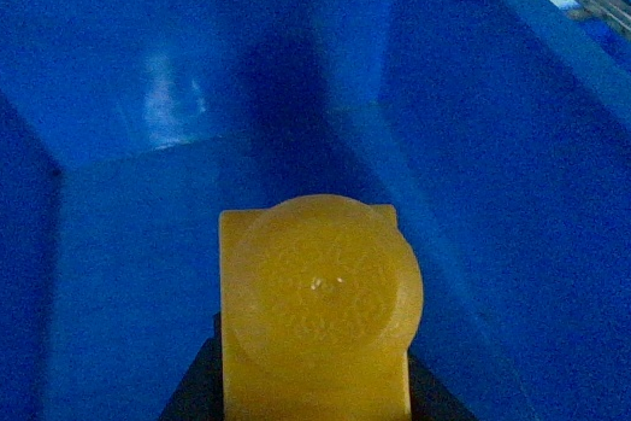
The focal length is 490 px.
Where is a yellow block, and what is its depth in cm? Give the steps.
Position in the image: (322, 281)
Edge pixels: (224, 365), (405, 361)
Size in pixels = sqrt((405 - 224)**2 + (365 - 361)**2) = 181 px
Physical size ~ 2.9 cm
Distance = focal length * physical size / size in pixels = 490 * 2.9 / 181 = 7.9 cm
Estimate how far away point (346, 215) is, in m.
0.075
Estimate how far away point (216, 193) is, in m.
0.407
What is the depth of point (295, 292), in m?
0.072
